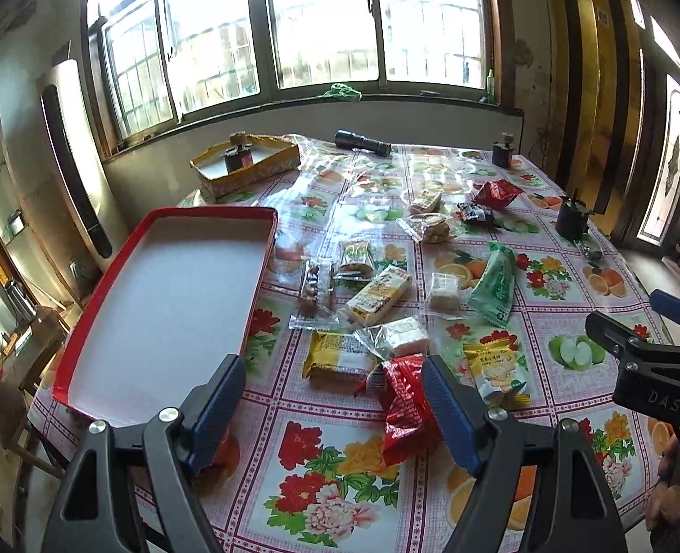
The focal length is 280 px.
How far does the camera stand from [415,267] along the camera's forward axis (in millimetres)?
323

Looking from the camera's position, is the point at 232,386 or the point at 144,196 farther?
the point at 144,196

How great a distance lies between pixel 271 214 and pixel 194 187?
59.27 inches

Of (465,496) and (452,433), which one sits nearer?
(452,433)

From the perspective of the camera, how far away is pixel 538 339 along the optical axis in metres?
0.227

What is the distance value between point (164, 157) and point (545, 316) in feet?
6.275

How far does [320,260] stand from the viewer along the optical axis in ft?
1.035

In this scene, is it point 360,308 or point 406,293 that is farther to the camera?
point 406,293

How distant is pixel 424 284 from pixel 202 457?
279mm

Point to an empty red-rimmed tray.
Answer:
(265, 258)

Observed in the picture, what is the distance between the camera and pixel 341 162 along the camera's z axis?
57.4cm

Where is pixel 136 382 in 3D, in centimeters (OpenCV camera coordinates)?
(-18.6, 9.6, 19.0)

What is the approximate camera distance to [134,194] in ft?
4.999

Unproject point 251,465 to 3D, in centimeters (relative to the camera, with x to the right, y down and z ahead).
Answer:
(-6.5, 13.9, 16.3)

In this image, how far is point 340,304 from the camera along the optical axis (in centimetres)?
28.2

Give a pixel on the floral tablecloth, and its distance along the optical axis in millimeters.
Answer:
(337, 475), 158 millimeters

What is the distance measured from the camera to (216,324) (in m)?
0.245

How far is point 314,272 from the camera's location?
11.82 inches

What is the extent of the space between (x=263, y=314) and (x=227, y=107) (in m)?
1.582
